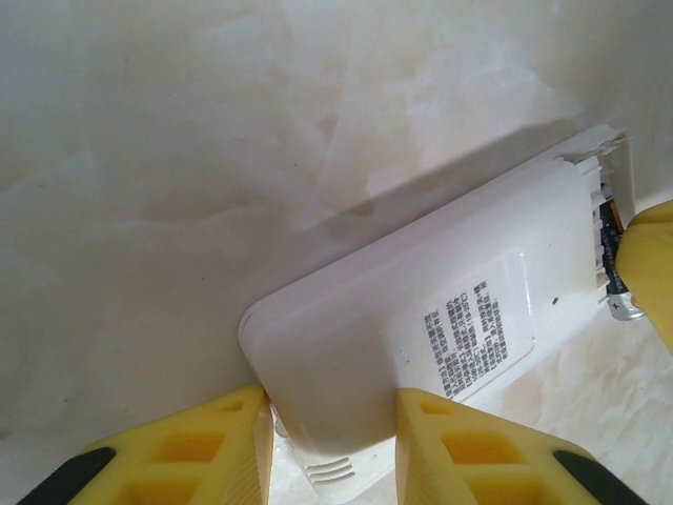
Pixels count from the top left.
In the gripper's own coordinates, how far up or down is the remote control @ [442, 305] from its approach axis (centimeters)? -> Move 2.2 cm up.
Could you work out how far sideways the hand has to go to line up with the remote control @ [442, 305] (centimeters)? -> My estimate is 2.4 cm to the right.
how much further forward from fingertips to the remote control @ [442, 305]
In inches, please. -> Something like 0.3 in.
